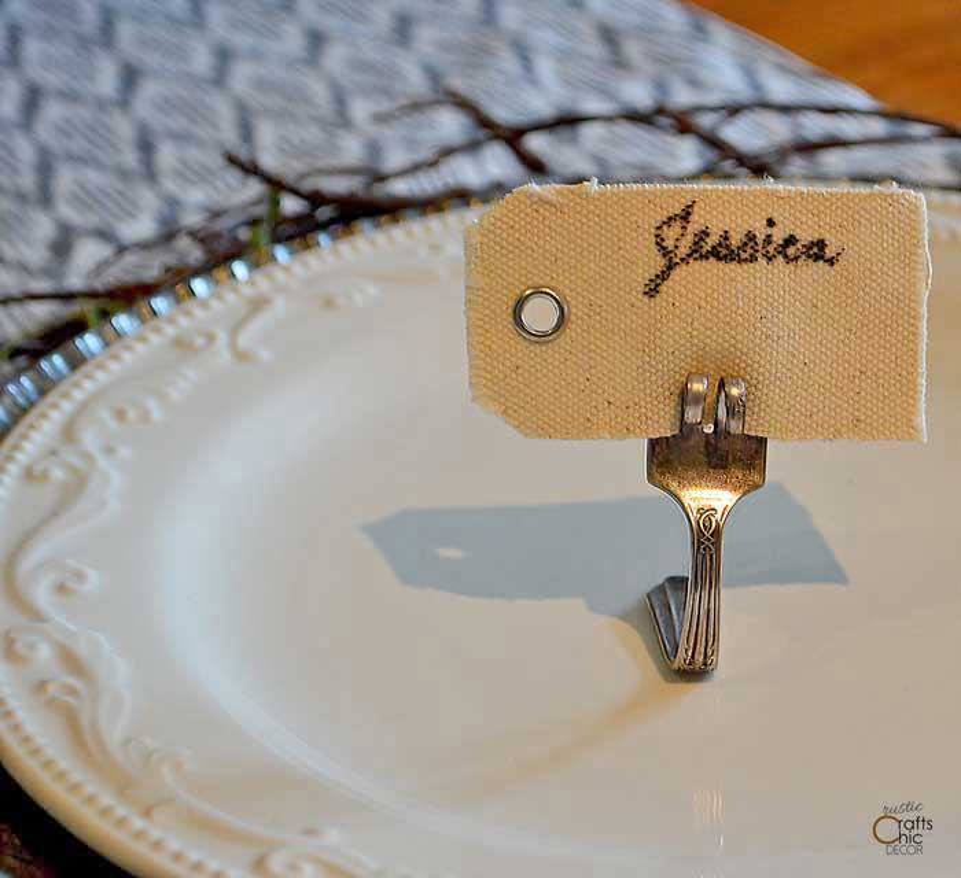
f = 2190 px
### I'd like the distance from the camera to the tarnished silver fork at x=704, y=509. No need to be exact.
Around 45 centimetres.

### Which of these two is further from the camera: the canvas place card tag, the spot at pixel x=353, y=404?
The spot at pixel x=353, y=404.

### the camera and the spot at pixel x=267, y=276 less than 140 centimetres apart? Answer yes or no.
Yes.

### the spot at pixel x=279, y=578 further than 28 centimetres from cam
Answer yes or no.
Yes.

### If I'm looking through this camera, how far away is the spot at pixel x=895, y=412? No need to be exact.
Around 44 centimetres.

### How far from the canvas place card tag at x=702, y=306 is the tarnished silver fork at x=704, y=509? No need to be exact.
Around 5 centimetres.

